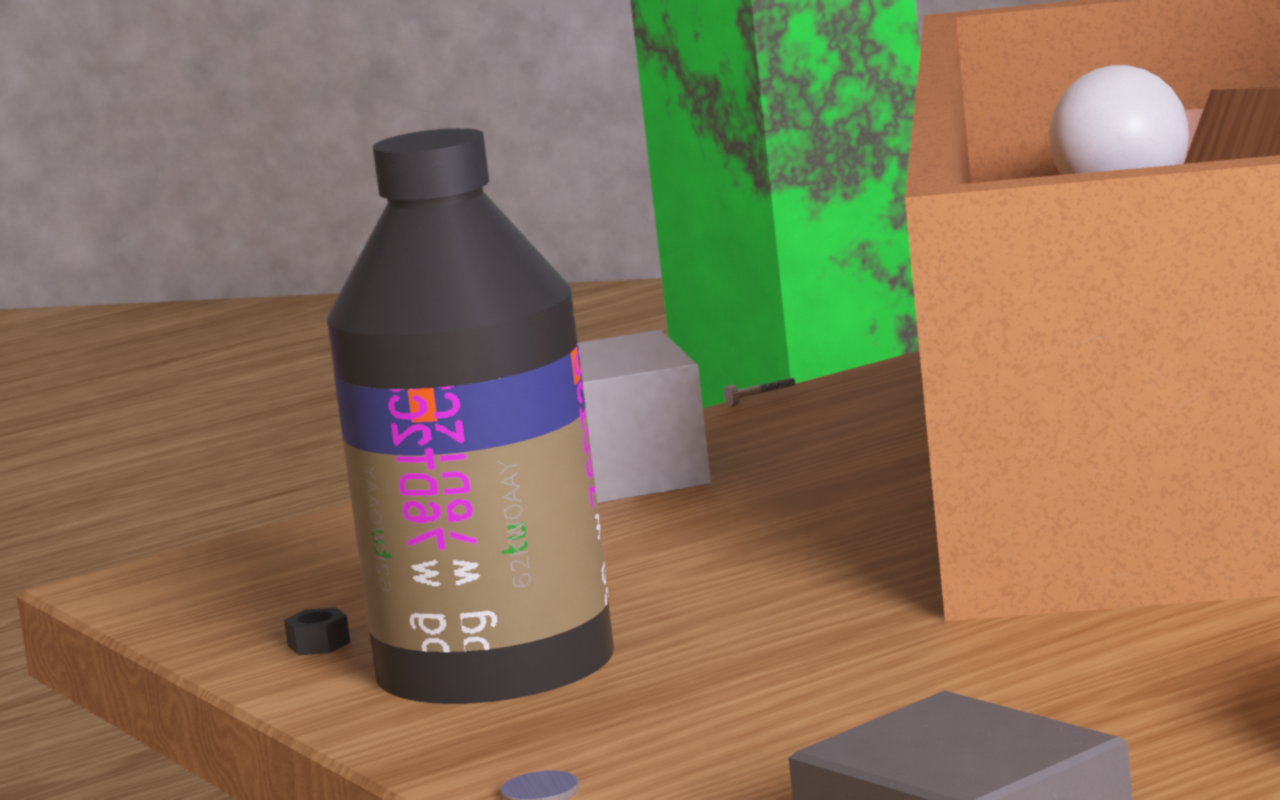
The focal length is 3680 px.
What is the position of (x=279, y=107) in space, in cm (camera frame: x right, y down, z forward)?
(-47.6, -38.7, 486.2)

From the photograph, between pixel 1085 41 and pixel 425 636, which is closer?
pixel 425 636

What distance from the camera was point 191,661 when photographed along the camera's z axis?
3.466 feet

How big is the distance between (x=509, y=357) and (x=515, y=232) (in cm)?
3.8

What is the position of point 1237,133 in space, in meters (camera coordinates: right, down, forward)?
(0.166, -0.074, 1.020)

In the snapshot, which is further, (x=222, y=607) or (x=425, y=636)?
(x=222, y=607)

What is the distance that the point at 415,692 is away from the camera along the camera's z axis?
1000 mm

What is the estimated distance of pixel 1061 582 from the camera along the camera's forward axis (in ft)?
3.315

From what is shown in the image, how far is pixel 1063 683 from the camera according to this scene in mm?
957

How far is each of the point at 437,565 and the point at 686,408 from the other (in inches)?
7.79

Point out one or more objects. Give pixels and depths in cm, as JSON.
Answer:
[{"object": "bolt", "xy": [736, 395], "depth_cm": 126.0}, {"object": "coin", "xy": [541, 786], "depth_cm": 92.1}]

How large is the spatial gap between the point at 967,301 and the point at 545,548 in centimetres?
13.2

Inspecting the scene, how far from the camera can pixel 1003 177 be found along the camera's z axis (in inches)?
50.20

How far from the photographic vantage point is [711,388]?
2.571m

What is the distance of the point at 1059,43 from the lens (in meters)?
1.261

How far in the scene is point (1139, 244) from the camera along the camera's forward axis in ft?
3.227

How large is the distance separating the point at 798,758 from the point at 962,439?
17.5 cm

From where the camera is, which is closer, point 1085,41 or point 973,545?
point 973,545
